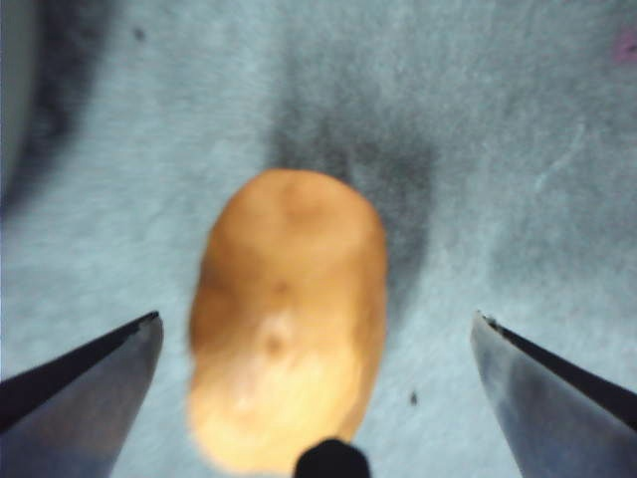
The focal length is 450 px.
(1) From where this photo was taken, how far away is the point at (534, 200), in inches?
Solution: 5.8 in
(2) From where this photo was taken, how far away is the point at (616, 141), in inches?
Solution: 5.5 in
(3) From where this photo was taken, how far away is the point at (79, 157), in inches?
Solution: 7.1 in
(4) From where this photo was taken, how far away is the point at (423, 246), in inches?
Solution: 6.2 in
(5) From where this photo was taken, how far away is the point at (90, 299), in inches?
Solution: 7.6 in
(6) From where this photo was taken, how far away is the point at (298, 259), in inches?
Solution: 4.5 in
